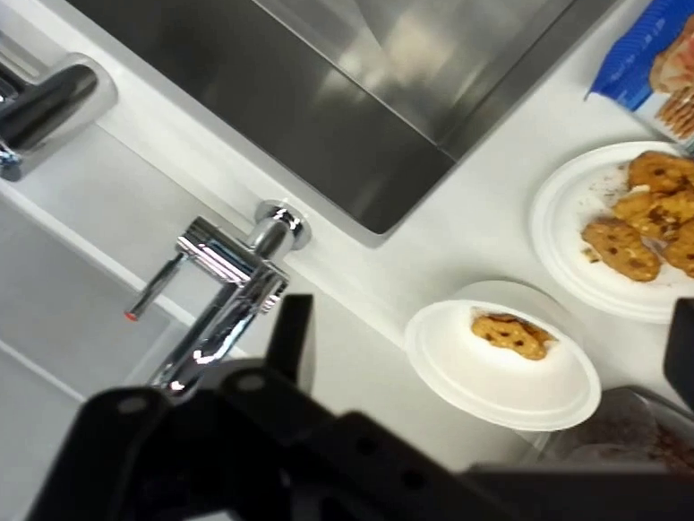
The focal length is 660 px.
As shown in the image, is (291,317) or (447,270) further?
(447,270)

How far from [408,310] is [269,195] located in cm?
16.3

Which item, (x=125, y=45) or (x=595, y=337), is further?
(x=125, y=45)

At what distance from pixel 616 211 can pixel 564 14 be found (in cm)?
20.3

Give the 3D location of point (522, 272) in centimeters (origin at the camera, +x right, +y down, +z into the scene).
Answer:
(13.5, 0.9, 50.1)

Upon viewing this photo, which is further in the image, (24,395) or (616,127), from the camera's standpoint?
(24,395)

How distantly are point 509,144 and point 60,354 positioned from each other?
0.380m

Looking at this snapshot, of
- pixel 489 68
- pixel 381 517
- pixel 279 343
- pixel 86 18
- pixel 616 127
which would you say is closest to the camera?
pixel 381 517

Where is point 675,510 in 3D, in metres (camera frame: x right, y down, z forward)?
(0.044, 0.033, 0.087)

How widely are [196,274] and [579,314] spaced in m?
0.322

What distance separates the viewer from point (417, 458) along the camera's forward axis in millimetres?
89

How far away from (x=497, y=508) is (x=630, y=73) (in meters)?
0.309

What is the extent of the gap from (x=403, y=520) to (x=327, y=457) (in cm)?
1.5

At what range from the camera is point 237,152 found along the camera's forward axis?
0.565 metres

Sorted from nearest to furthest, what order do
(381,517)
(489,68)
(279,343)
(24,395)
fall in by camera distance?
(381,517) < (279,343) < (24,395) < (489,68)

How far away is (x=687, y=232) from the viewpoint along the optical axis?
1.277ft

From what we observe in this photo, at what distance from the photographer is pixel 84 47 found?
55.1 centimetres

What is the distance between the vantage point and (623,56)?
1.083ft

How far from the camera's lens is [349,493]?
0.084 m

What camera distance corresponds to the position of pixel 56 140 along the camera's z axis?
53.6 centimetres

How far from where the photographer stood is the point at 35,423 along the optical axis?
50.0cm

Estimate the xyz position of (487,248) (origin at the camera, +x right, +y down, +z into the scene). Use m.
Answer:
(0.108, -0.009, 0.502)

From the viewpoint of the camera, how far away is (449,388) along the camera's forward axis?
22.29 inches
